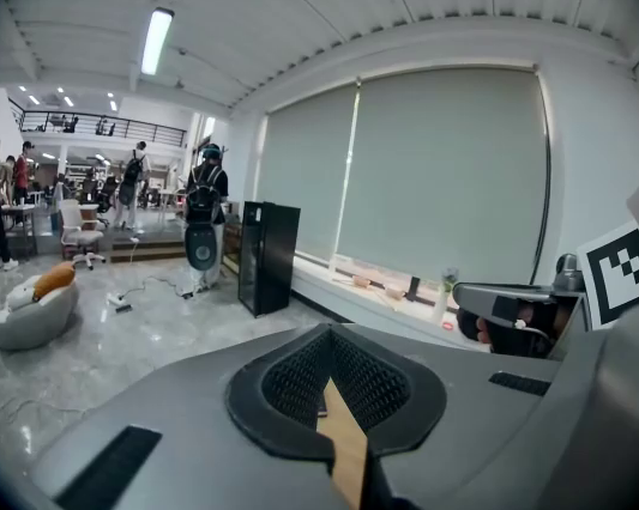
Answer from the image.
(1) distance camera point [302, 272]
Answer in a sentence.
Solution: From the lens, point [302, 272] is about 1932 millimeters away.
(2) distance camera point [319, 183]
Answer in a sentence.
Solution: From the lens, point [319, 183] is about 1924 millimeters away.
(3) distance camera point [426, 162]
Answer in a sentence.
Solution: From the lens, point [426, 162] is about 1213 millimeters away.
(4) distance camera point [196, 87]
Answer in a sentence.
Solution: From the lens, point [196, 87] is about 1938 millimeters away.
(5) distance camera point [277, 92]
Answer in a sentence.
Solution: From the lens, point [277, 92] is about 1952 millimeters away.
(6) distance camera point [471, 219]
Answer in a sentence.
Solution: From the lens, point [471, 219] is about 1076 millimeters away.
